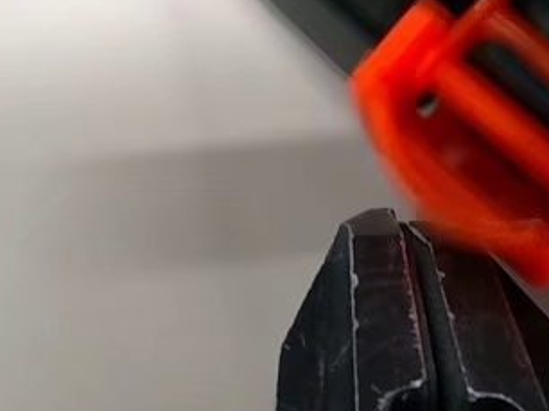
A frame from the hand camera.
Input: Estimate the camera's range to the orange latch at (514, 139). I need it in centimeters. A rough figure will do.
Output: 7
Input: What's the depth to the spot at pixel (83, 219) in centimeters? A rough figure will do.
Output: 11
Input: The spot at pixel (470, 307) or the spot at pixel (26, 288), which one's closer?
Output: spot at pixel (470, 307)
Input: does the spot at pixel (228, 230) sit further than 20 centimeters away from the lens
(Y/N)
Output: N
Input: quick q: the spot at pixel (431, 69) farther from cam than the spot at pixel (106, 250)? (Y/N)
Output: N
Input: How far back from the lens is the spot at pixel (103, 155) in centimeters? A rough figure will do.
Output: 12
Input: Straight-line distance, the spot at pixel (228, 230) to the orange latch at (514, 139) in centimeters? A rough figure will do.
Output: 5
Input: How far apart, point to point, are the spot at pixel (431, 69) and the spot at pixel (103, 155) in centimeters? A rough figure will do.
Output: 6
